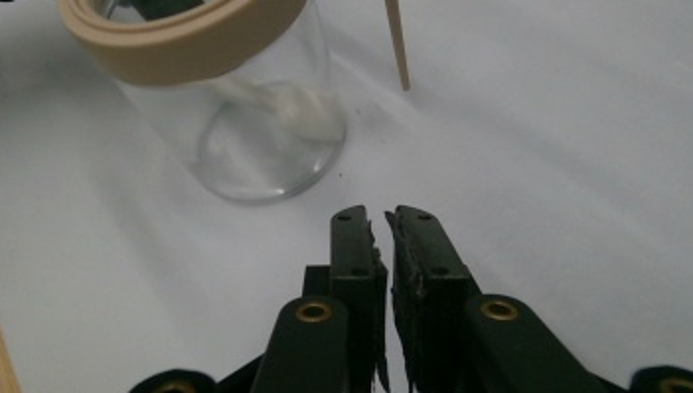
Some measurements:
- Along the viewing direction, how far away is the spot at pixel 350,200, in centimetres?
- About 18.8 cm from the camera.
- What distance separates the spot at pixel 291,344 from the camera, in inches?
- It's roughly 2.4 in from the lens.
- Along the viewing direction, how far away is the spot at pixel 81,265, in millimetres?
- 193 mm.
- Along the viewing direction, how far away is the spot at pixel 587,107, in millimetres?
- Close to 194 mm.
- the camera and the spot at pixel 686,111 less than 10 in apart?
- Yes.
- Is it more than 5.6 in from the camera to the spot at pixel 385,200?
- Yes.
